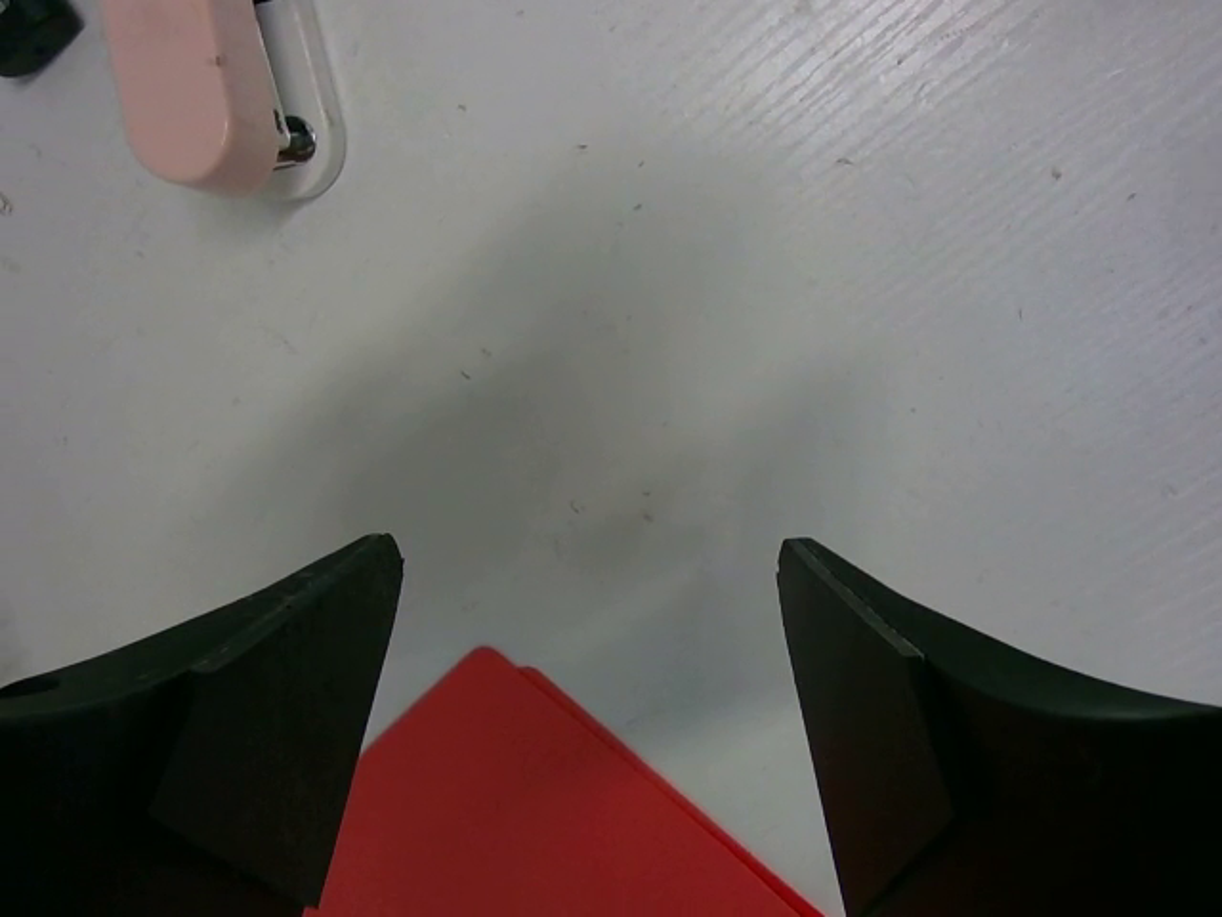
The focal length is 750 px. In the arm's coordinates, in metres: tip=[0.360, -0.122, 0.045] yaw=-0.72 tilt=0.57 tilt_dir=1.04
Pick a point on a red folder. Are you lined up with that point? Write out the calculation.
Red folder: pixel (499, 803)
Going straight down, the gripper lands at: (614, 478)
Error right in the image ≈ -0.037 m
Error up in the image ≈ -0.110 m
Image right, in the arm's axes = (cos(yaw), sin(yaw)) = (cos(-0.72), sin(-0.72)) = (0.752, -0.659)
Image up, in the arm's axes = (-sin(yaw), cos(yaw)) = (0.659, 0.752)
Move = error right × image right + error up × image up = -0.037 × (0.752, -0.659) + (-0.110) × (0.659, 0.752) = (-0.100, -0.058) m
Goal = tip + move = (0.360, -0.122) + (-0.100, -0.058) = (0.260, -0.180) m
Distance to move = √((-0.100)² + (-0.058)²) = 0.116 m
Lined up (within 0.02 m)? 0.116 ≥ 0.02, so no
